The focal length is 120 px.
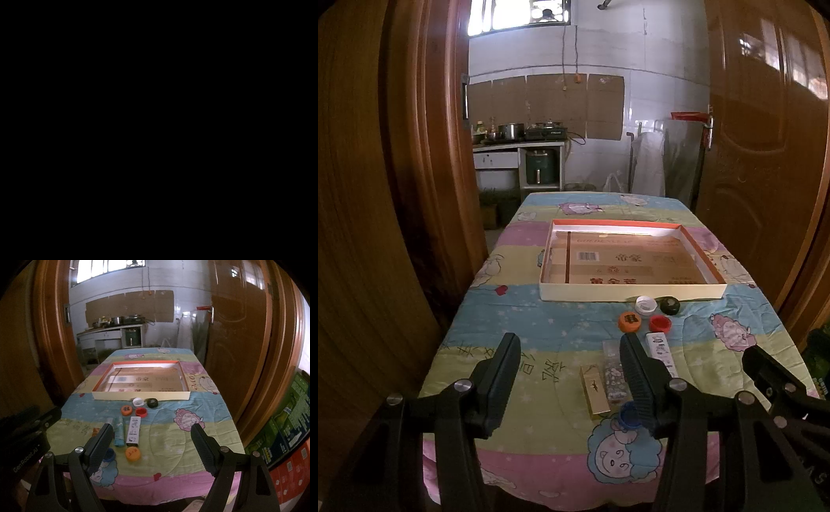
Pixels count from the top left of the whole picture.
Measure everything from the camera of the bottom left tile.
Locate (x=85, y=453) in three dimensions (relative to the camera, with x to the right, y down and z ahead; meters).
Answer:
(-0.045, 0.041, 0.064)

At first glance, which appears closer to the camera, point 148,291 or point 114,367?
point 114,367

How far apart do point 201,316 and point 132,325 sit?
105.7cm

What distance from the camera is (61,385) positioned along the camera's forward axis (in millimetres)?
345

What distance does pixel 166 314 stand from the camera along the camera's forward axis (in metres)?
1.871

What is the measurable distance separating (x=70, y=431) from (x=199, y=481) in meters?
0.328

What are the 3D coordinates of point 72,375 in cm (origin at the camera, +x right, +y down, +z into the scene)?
(-32.3, -6.9, 40.3)

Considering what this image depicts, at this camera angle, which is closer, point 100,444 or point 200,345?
point 100,444

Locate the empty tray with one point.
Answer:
[139,395]

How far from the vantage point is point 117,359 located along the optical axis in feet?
2.148

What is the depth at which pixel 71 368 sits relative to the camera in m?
0.389

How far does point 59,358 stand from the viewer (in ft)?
1.053

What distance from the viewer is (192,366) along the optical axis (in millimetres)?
540

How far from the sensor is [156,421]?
0.290 metres

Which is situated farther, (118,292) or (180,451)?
(118,292)

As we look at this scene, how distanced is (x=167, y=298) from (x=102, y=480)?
8.042 feet

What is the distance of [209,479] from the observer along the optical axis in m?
0.163

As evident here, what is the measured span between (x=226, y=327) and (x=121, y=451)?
981mm
